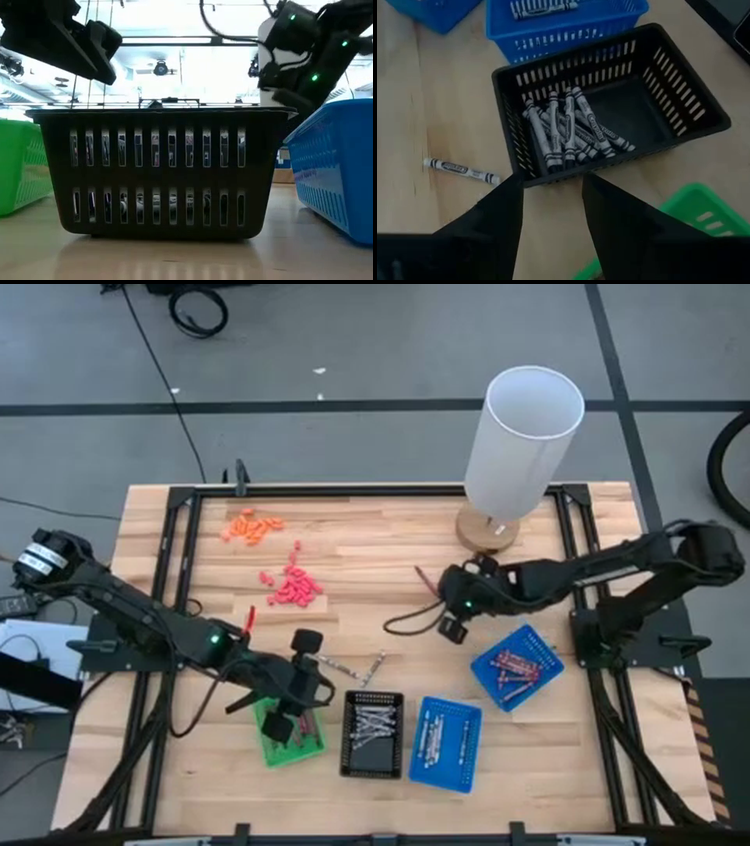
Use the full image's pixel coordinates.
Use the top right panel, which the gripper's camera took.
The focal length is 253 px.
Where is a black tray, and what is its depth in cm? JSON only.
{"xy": [686, 92], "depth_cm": 20.2}
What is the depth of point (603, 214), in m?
0.083
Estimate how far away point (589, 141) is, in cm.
22.9
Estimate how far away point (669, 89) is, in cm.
21.9
